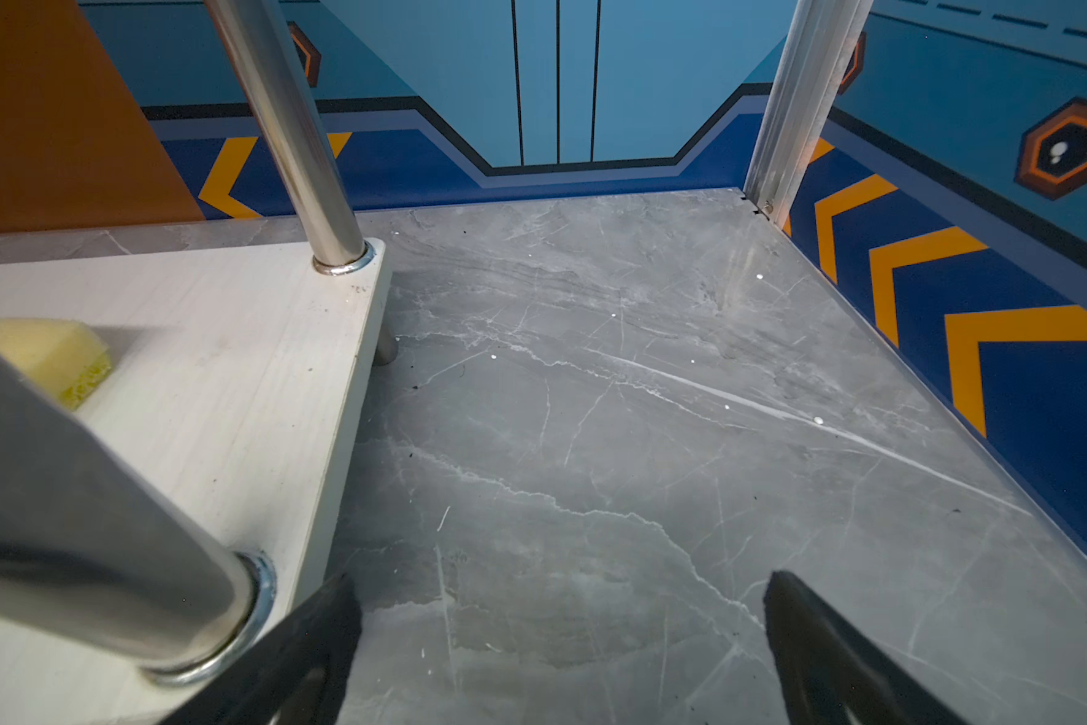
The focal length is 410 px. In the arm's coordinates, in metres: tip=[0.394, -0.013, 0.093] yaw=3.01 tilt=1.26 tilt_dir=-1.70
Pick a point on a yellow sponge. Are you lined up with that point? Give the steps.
Yellow sponge: pixel (78, 359)
Going straight down, the gripper lands at: (557, 675)
Gap right in the picture: about -0.171 m
Gap up in the picture: about 0.075 m
Picture right, in the arm's axes = (cos(yaw), sin(yaw)) = (cos(3.01), sin(3.01)) = (-0.991, 0.131)
Picture up, in the arm's axes = (-sin(yaw), cos(yaw)) = (-0.131, -0.991)
Move = gap right * picture right + gap up * picture up = -0.171 * (-0.991, 0.131) + 0.075 * (-0.131, -0.991) = (0.160, -0.097) m
New position = tip + move = (0.394, -0.013) + (0.160, -0.097) = (0.554, -0.110) m
Distance to move = sqrt(0.160^2 + (-0.097)^2) = 0.187 m
Lined up (within 0.02 m)? 0.187 >= 0.02, so no
